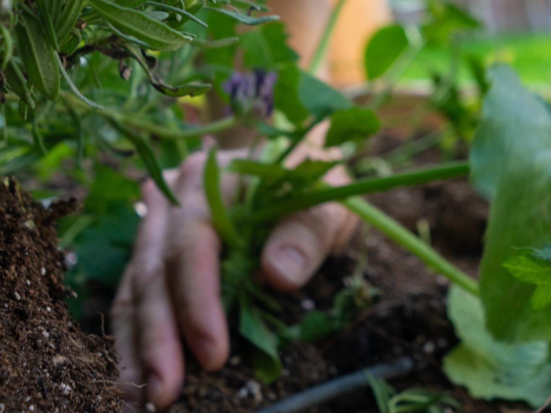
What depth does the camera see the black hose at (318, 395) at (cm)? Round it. Approximately 64 cm.
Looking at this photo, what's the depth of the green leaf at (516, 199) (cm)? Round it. About 61 cm.
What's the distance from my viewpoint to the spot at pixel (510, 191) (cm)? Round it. About 61 cm.
